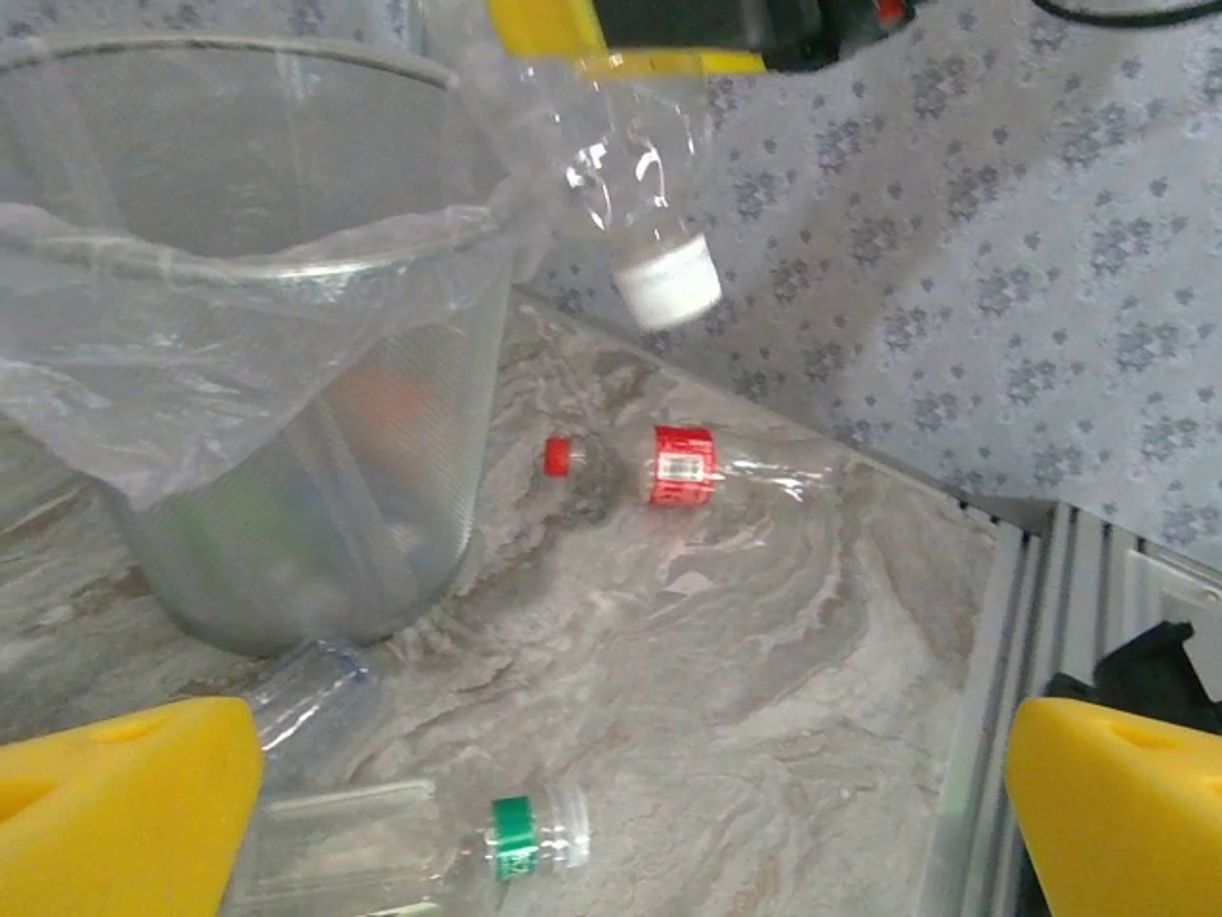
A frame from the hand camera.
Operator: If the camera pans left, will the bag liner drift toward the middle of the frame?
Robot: yes
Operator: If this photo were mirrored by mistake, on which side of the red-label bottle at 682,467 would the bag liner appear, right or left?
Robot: right
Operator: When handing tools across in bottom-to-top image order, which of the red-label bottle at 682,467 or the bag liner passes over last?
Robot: the bag liner
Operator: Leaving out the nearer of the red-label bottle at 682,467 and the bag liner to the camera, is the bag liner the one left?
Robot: no
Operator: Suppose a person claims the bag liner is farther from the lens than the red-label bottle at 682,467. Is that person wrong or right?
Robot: wrong
